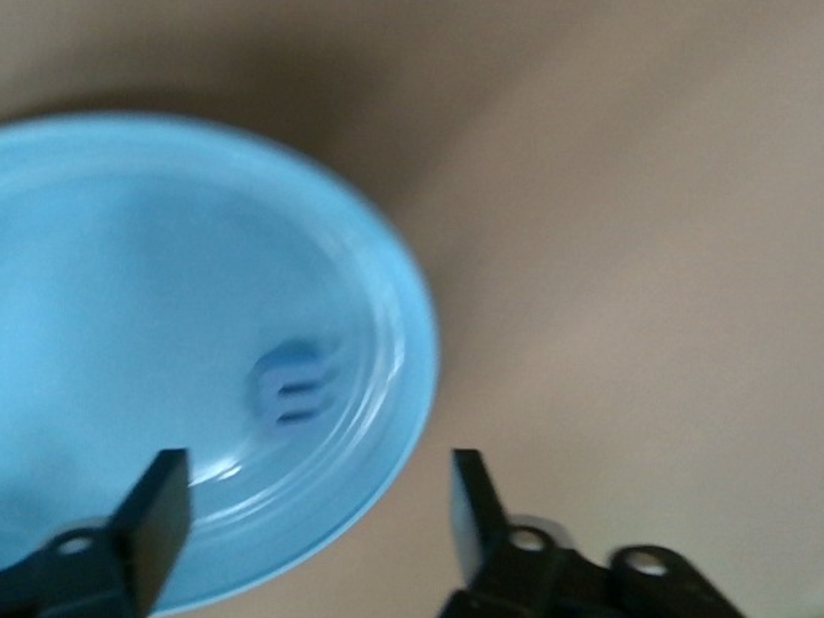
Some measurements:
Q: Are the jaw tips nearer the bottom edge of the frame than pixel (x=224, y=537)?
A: No.
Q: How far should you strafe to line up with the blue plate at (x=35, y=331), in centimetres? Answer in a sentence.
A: With respect to the gripper tips, the lateral displacement of the blue plate at (x=35, y=331) is 9.1 centimetres to the left.
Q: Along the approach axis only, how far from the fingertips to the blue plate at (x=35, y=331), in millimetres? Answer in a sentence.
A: Along where the gripper points, the separation between its tips and the blue plate at (x=35, y=331) is 30 millimetres.
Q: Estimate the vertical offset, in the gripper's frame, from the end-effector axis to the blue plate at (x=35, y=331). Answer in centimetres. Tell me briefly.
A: It's 3.2 centimetres up.
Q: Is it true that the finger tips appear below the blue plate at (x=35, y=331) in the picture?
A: Yes.
